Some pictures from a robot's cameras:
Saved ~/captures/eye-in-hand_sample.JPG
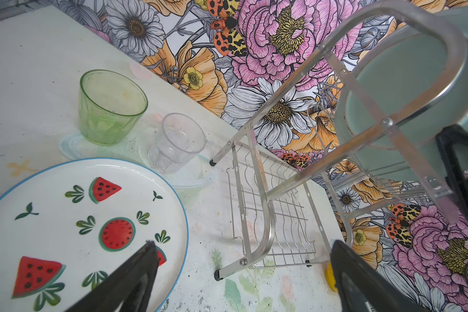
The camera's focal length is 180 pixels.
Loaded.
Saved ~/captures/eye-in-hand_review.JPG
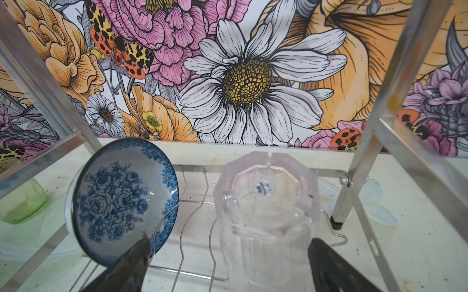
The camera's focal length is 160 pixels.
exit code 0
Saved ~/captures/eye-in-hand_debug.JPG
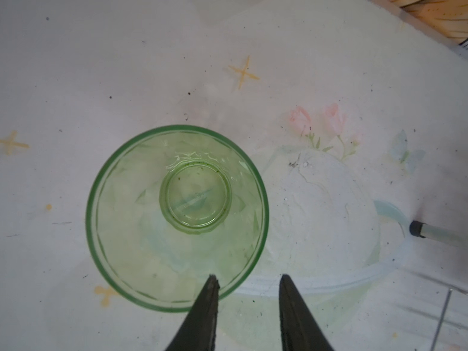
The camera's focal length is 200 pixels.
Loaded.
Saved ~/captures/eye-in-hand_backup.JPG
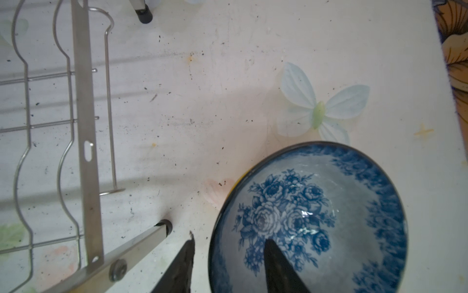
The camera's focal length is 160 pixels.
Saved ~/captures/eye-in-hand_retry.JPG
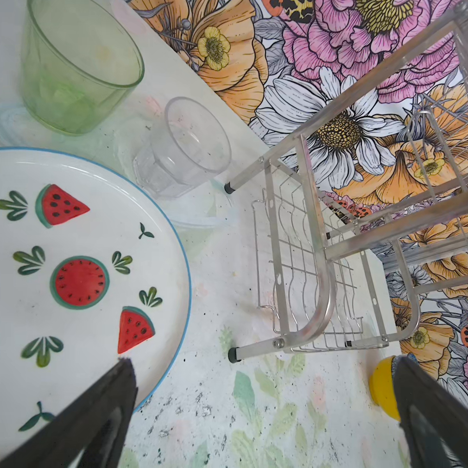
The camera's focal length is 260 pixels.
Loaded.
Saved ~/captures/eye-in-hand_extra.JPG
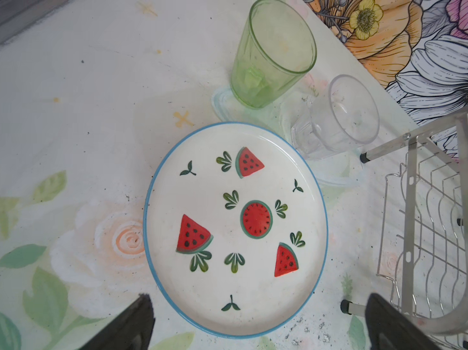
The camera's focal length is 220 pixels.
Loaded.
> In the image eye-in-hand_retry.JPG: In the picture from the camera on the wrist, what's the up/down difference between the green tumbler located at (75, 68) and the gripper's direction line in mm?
97 mm up
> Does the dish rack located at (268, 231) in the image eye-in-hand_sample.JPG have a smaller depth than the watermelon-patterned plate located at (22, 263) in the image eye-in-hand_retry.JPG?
no
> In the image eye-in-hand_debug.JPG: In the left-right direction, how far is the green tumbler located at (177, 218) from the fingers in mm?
63 mm left
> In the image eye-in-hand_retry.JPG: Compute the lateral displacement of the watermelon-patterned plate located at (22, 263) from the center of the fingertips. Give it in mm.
174 mm left
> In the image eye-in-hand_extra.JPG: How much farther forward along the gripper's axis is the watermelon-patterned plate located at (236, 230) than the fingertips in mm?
126 mm
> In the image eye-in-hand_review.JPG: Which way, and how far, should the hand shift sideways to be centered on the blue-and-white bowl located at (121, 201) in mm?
127 mm left
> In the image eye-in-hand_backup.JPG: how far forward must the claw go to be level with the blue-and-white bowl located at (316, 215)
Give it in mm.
40 mm
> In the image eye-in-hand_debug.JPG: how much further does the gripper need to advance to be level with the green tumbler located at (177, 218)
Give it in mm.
84 mm
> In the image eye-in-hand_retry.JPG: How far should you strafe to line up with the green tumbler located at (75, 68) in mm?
139 mm left
